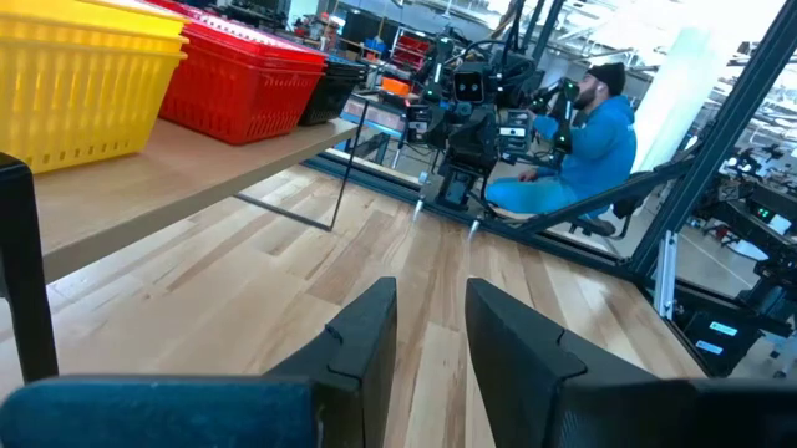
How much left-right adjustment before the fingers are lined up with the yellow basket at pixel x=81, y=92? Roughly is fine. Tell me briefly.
Roughly 15 centimetres left.
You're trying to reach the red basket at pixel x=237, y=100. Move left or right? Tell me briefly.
Looks like left.
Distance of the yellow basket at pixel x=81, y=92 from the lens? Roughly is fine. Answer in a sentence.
Its depth is about 17 centimetres.
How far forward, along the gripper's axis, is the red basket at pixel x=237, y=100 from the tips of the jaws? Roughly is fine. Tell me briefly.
Something like 17 centimetres.
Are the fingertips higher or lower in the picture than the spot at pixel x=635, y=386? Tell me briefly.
The fingertips are higher in the picture.
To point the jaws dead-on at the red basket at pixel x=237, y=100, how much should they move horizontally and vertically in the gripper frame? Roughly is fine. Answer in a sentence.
Move the gripper 12 centimetres left and 4 centimetres up.
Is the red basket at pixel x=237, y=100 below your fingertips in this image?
No.
